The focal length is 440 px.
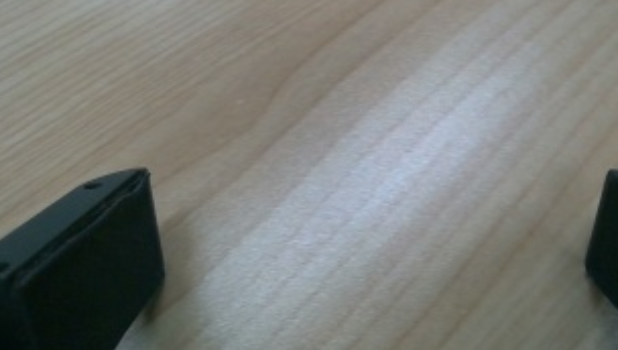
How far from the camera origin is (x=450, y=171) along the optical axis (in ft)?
0.339

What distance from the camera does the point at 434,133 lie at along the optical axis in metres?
0.108

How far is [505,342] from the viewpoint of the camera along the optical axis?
8.6 centimetres

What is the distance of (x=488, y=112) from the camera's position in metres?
0.110

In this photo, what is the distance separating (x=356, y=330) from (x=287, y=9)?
89 millimetres

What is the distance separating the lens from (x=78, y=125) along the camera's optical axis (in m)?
0.115

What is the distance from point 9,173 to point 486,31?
0.418 feet

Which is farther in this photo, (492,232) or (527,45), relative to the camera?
(527,45)

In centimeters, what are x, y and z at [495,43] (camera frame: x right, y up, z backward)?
(5.1, 3.6, -11.9)

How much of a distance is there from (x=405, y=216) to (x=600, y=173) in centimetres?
4.9

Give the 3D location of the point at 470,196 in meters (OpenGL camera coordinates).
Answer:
(0.038, -0.005, -0.100)

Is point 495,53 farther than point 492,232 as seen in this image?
Yes

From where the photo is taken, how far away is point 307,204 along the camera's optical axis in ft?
0.335

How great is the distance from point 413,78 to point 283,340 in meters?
0.073

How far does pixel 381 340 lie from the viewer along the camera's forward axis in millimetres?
88

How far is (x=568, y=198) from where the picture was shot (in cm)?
9.9

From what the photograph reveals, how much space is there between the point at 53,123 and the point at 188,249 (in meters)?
0.050

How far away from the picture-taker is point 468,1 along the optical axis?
12.6 cm

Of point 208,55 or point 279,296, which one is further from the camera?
point 208,55

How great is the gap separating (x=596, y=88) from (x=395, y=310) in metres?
0.080

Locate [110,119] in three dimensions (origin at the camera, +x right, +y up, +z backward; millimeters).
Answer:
(-49, 14, -115)
